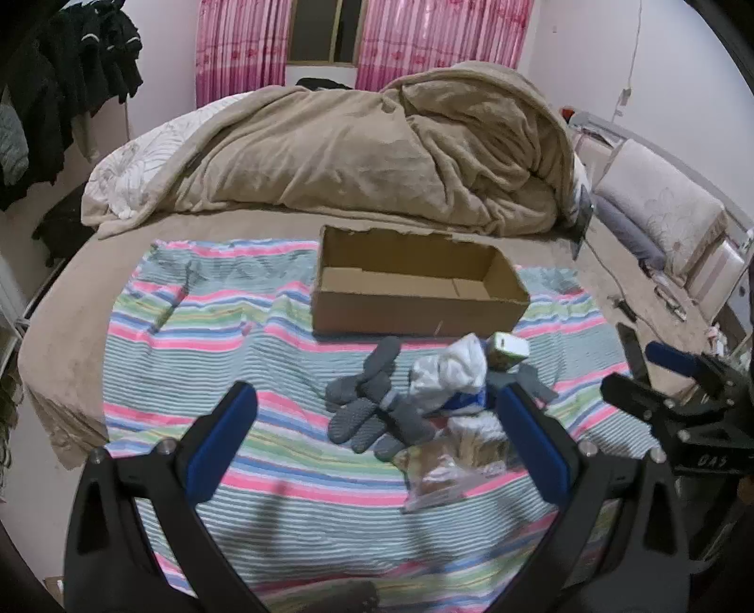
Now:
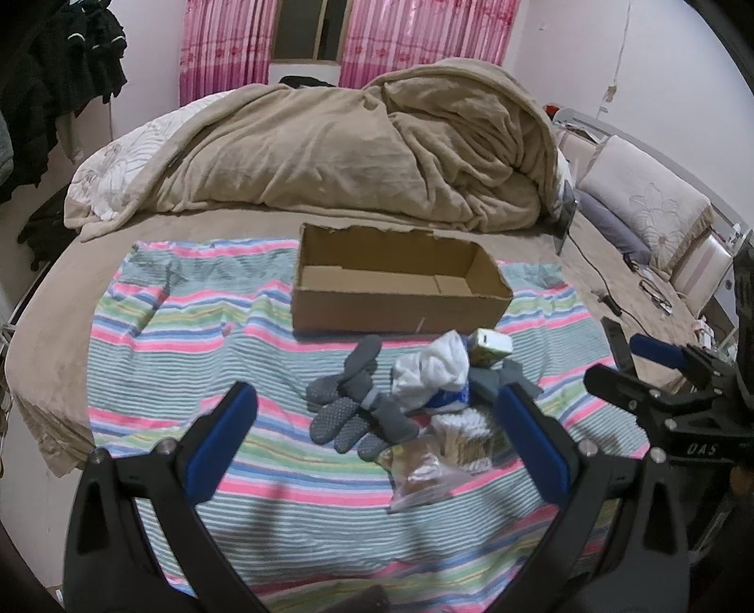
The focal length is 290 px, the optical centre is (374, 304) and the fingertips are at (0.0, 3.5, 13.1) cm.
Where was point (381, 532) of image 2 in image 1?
[395, 532]
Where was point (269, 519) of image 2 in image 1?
[284, 517]
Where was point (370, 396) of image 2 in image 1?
[388, 397]
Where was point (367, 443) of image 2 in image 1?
[384, 444]
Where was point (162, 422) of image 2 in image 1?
[179, 418]
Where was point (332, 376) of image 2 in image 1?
[351, 377]
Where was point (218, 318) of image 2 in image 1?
[238, 317]
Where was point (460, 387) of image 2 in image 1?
[477, 390]
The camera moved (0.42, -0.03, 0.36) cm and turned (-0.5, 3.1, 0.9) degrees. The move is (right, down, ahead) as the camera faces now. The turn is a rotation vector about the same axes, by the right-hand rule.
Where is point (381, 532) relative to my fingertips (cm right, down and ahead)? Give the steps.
Same point in image 1: (395, 532)
Lens distortion: too large to triangulate
Estimated depth ≈ 19.0 cm
Right of the camera ≈ 0.6 cm
Down from the camera ≈ 19.3 cm
Offset = (right, down, depth) - fingertips = (0.6, 19.3, 19.0) - (0.0, 3.5, 13.1) = (0.6, 15.8, 5.9) cm
Between the fingers? no
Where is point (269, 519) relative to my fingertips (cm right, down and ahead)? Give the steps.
Same point in image 1: (284, 517)
Lens distortion: too large to triangulate
Estimated depth ≈ 14.9 cm
Right of the camera ≈ -7.3 cm
Down from the camera ≈ 14.9 cm
Offset = (right, down, depth) - fingertips = (-7.3, 14.9, 14.9) - (0.0, 3.5, 13.1) = (-7.3, 11.4, 1.8) cm
Between the fingers? no
